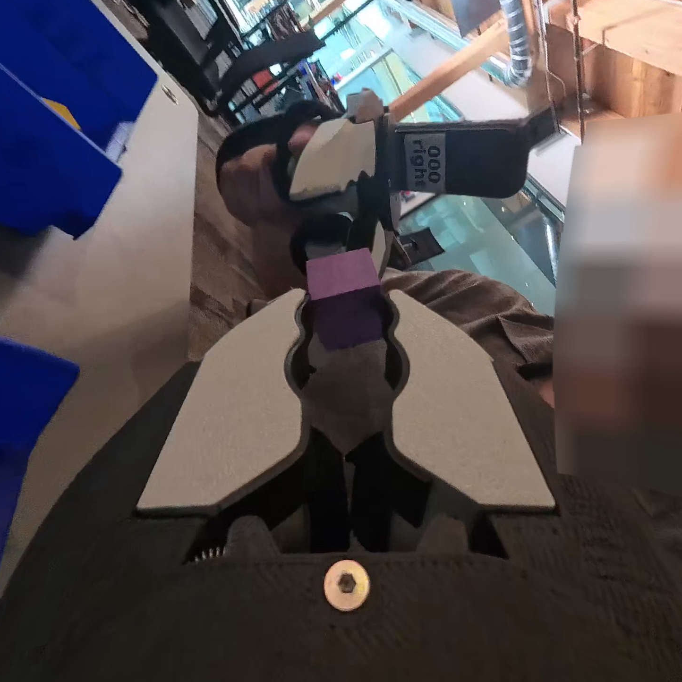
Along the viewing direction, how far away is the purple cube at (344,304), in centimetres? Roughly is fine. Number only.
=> 13
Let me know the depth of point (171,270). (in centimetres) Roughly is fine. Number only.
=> 42
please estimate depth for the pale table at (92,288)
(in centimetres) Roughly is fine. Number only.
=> 32
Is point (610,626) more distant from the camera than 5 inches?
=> no
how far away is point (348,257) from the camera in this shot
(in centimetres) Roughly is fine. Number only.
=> 14
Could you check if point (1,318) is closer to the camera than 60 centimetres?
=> yes
